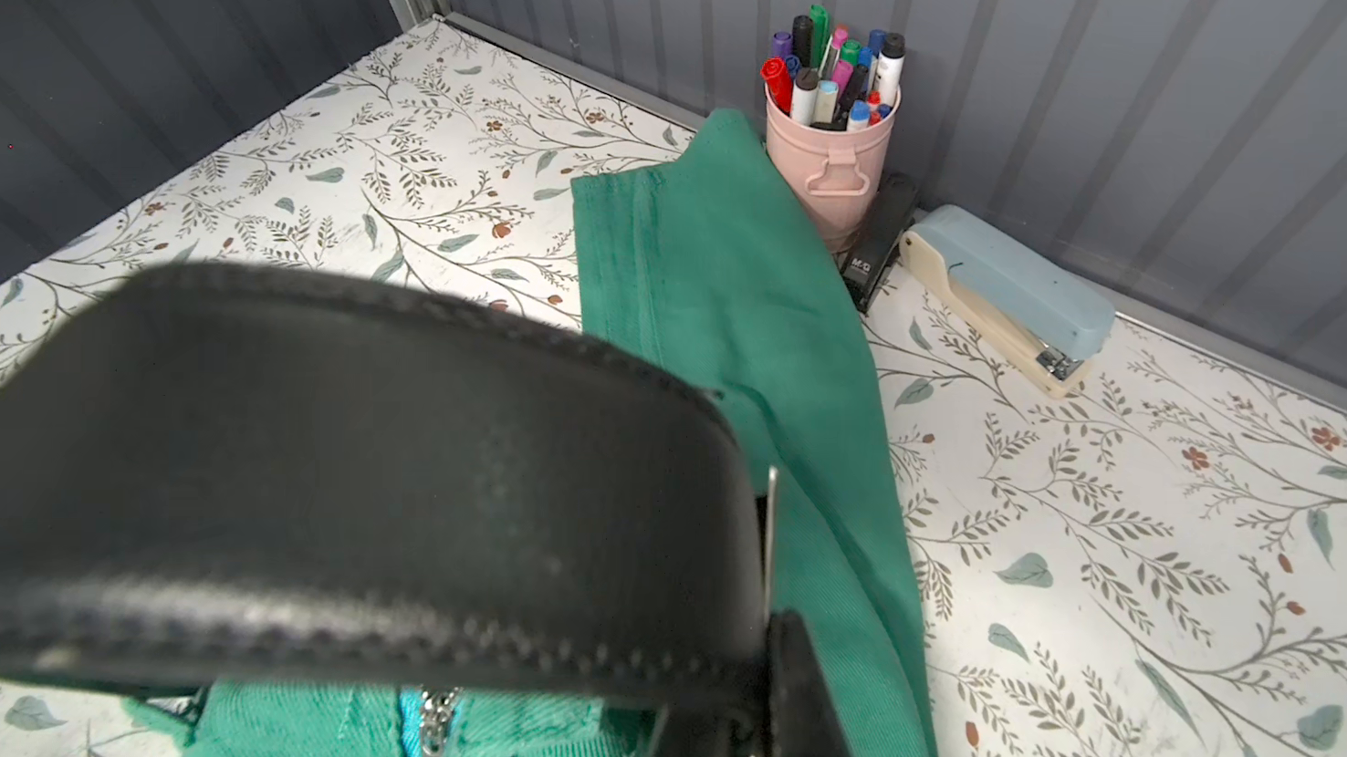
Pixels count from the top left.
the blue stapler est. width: 6.4 cm
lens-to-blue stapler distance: 40.0 cm
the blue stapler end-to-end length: 13.9 cm
